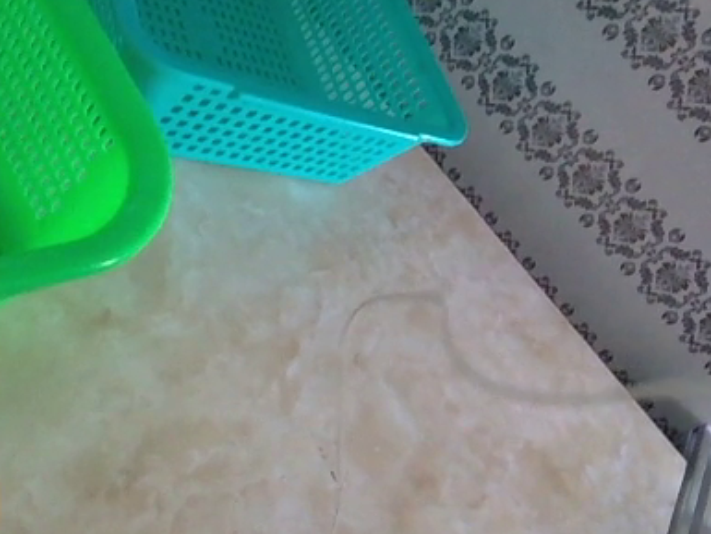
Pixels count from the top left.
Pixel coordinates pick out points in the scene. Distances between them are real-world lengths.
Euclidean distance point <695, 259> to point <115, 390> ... 52 cm
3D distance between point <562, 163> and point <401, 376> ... 31 cm
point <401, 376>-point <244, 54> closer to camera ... point <401, 376>
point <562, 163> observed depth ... 70 cm
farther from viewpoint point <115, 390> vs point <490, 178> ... point <490, 178>
